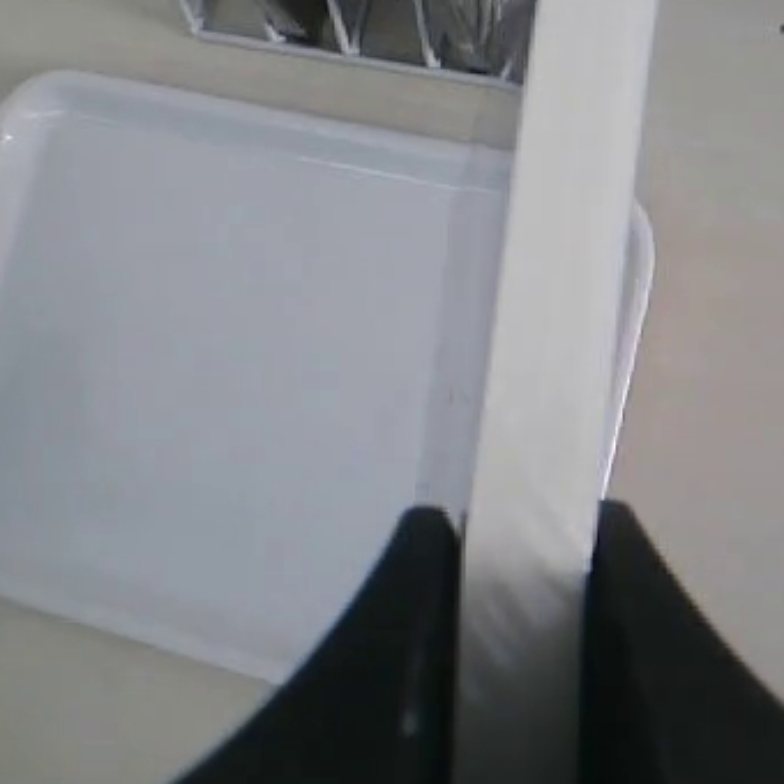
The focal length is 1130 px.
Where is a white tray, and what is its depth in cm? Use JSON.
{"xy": [208, 351], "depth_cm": 41.7}
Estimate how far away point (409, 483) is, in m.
0.394
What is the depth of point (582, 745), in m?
0.100
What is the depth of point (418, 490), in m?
0.393
